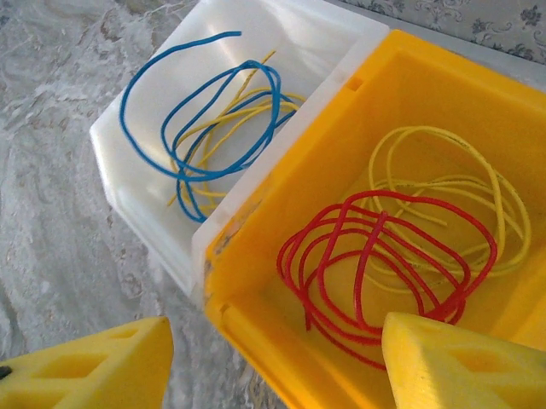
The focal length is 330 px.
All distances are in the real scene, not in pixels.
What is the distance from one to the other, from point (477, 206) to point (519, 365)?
15.0cm

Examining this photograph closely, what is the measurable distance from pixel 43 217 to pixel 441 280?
0.34 metres

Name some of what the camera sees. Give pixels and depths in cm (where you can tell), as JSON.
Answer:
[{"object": "white bin", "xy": [145, 213], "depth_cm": 22.0}, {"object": "red cables", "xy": [384, 264]}]

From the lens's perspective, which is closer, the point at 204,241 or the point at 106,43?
the point at 204,241

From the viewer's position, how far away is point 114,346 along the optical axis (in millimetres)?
73

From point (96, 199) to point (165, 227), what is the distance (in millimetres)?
125

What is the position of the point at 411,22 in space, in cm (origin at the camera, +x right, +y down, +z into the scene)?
(11.1, -14.7, 26.6)

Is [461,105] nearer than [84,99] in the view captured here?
Yes

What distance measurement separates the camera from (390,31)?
0.16m

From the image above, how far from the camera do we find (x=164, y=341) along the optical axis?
3.48 inches

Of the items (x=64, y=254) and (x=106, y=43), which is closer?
(x=64, y=254)

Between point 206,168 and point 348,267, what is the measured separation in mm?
127

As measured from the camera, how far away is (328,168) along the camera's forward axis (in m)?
0.17

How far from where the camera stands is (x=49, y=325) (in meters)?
0.28

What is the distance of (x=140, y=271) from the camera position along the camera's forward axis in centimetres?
26.1

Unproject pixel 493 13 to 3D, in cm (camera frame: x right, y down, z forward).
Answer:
(14.5, -12.7, 21.8)

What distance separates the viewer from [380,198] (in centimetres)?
20.7

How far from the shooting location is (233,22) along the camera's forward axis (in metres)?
0.21
